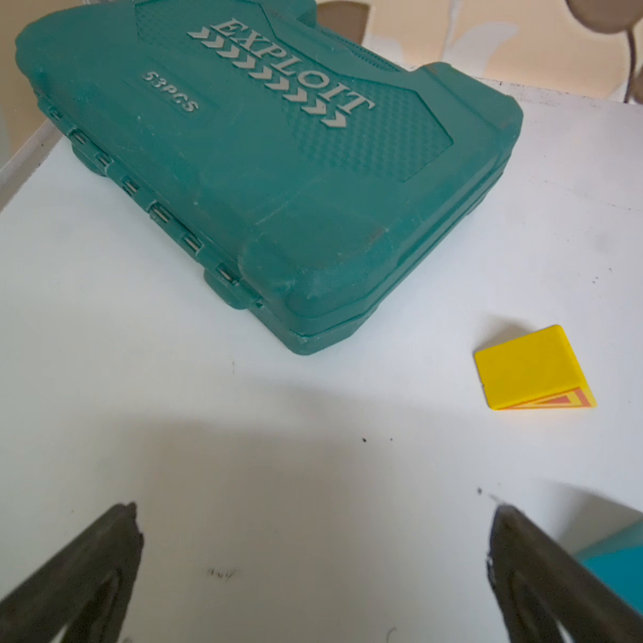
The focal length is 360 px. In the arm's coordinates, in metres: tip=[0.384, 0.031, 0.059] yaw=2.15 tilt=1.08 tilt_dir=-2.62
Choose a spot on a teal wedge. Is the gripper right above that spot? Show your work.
Teal wedge: pixel (636, 568)
Going straight down, the gripper lands at: (302, 543)
Gap right in the picture ≈ 0.112 m
Gap up in the picture ≈ -0.008 m
Picture right, in the arm's axes = (cos(yaw), sin(yaw)) = (cos(2.15), sin(2.15)) = (-0.547, 0.837)
Picture up, in the arm's axes = (-sin(yaw), cos(yaw)) = (-0.837, -0.547)
Move = gap right · picture right + gap up · picture up = 0.112 · (-0.547, 0.837) + (-0.008) · (-0.837, -0.547) = (-0.055, 0.098) m
Target = tip + move = (0.384, 0.031) + (-0.055, 0.098) = (0.329, 0.129) m
Length of the move = √((-0.055)² + 0.098²) = 0.112 m
Lined up (within 0.02 m)? 0.112 ≥ 0.02, so no
